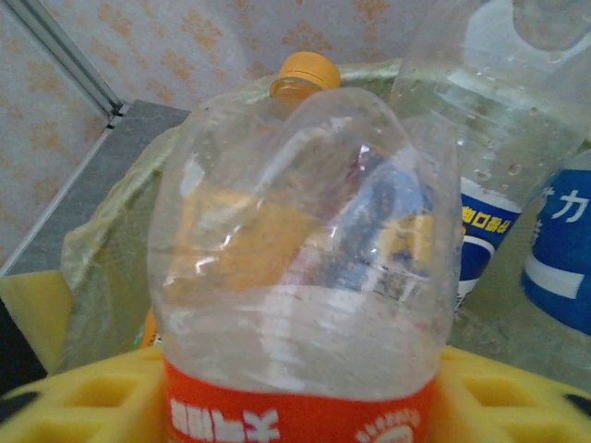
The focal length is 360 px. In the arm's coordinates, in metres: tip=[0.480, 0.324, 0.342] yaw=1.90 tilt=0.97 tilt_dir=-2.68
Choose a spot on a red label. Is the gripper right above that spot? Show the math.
Red label: at (305, 414)
Going straight down, the gripper lands at: (300, 354)
Gap right in the image ≈ 0.007 m
Gap up in the image ≈ -0.014 m
Image right, in the arm's axes = (cos(yaw), sin(yaw)) = (cos(1.90), sin(1.90)) = (-0.323, 0.946)
Image up, in the arm's axes = (-sin(yaw), cos(yaw)) = (-0.946, -0.323)
Move = gap right * image right + gap up * image up = 0.007 * (-0.323, 0.946) + (-0.014) * (-0.946, -0.323) = (0.011, 0.011) m
Goal = tip + move = (0.480, 0.324) + (0.011, 0.011) = (0.491, 0.335) m
Length of the move = sqrt(0.011^2 + 0.011^2) = 0.016 m
Lined up (within 0.02 m)? 0.016 < 0.02, so yes
